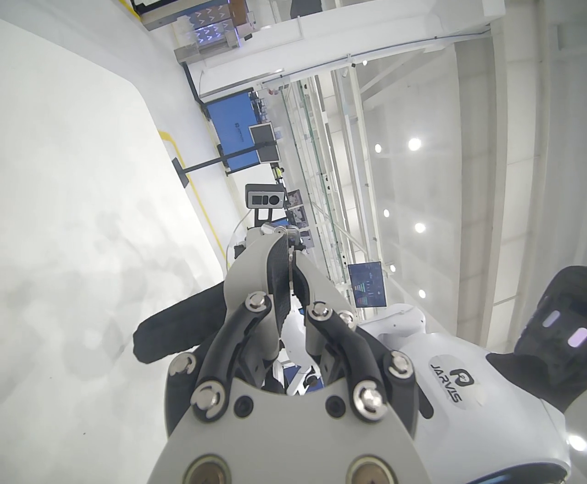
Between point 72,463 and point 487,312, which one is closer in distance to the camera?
point 72,463

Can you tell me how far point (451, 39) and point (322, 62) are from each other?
67.82 inches

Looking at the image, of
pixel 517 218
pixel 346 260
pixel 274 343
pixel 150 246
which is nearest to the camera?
pixel 274 343

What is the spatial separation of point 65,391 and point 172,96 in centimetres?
363.7

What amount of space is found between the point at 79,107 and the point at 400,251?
544.3 cm

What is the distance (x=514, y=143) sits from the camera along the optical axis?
7.291ft

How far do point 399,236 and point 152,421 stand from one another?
525.0 cm

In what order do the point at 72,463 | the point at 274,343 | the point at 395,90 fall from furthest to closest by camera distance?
1. the point at 395,90
2. the point at 72,463
3. the point at 274,343

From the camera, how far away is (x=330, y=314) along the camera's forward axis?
86mm

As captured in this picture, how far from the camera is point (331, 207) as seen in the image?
18.459 ft

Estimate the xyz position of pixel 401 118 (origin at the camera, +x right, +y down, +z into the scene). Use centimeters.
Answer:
(205.7, -233.1, 381.1)

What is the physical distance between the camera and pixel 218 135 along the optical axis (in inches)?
151.56

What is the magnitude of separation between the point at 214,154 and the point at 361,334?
4457mm

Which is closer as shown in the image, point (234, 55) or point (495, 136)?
point (495, 136)

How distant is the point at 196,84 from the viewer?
3372mm

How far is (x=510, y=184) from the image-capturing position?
239.5cm

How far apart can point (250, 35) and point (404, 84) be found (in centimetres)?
260.6

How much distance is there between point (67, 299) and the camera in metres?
0.24

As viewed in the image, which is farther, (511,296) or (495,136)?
(511,296)

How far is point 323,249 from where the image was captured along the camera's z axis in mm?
5887

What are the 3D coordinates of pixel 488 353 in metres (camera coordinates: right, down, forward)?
(0.370, 0.191, 0.374)

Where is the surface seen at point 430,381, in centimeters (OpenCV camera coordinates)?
(25.0, 22.9, 36.3)

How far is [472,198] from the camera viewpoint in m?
3.15
